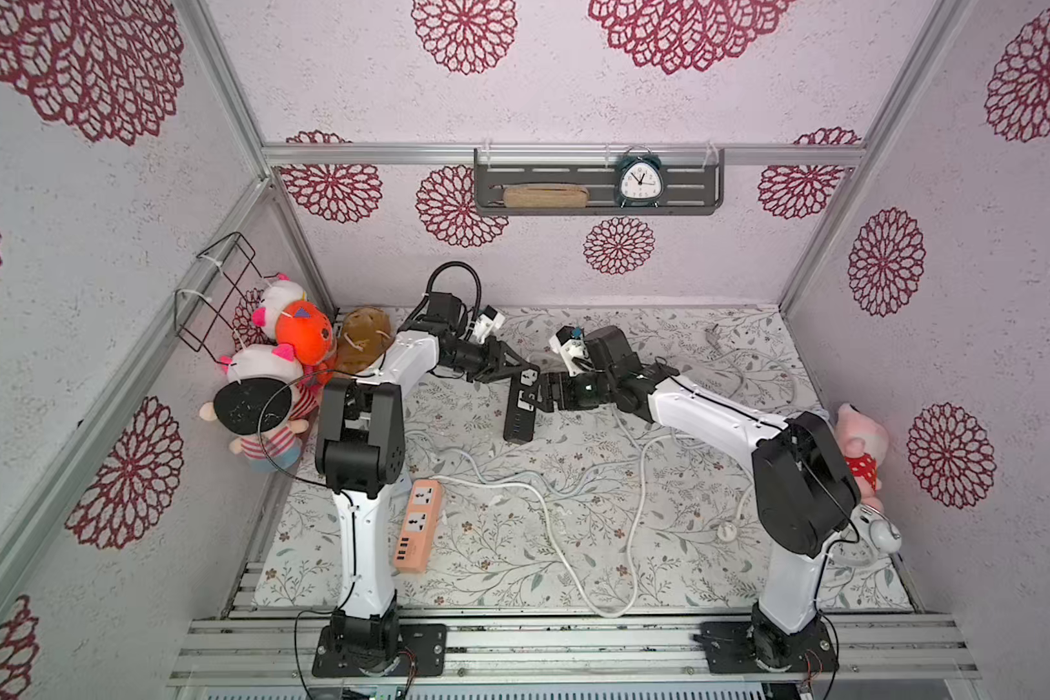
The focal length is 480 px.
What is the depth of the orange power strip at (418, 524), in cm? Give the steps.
Opposite edges: (408, 569), (429, 478)
Actual span ≈ 15.8 cm
Span in pixels = √((429 − 408)² + (569 − 478)²) = 93 px
Distance from the camera = focal length × actual span / span in pixels = 480 × 15.8 / 93 = 81.5 cm
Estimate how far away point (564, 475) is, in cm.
94.6
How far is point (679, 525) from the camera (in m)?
0.885
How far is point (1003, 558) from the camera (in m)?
0.699
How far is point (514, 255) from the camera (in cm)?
116.4
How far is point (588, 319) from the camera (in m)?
1.226
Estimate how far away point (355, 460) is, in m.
0.578
